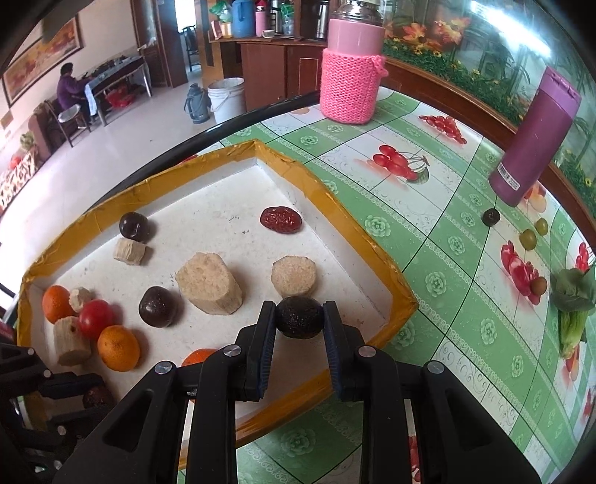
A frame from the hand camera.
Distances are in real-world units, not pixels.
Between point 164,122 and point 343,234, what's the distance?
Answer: Just about 245.3 cm.
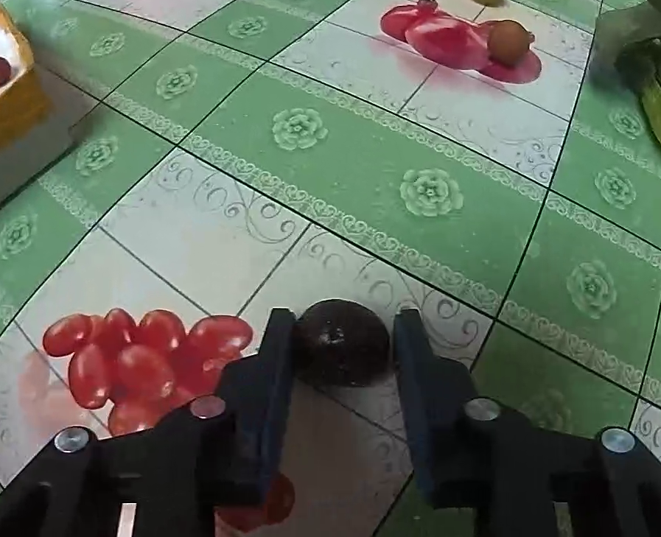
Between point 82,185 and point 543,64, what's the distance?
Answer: Just about 22.2 cm.
